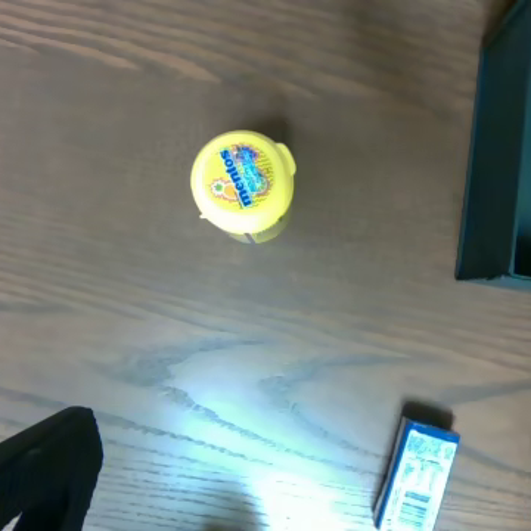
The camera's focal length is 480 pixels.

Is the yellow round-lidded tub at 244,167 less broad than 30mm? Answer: No
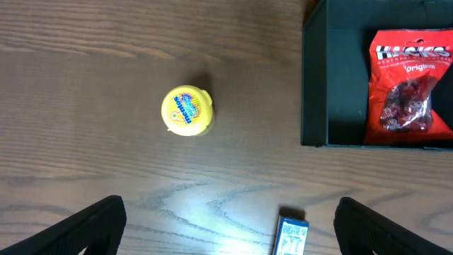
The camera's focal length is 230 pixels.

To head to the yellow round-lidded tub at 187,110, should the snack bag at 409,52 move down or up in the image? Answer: down
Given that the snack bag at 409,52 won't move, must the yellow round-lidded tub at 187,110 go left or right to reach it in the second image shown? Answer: right
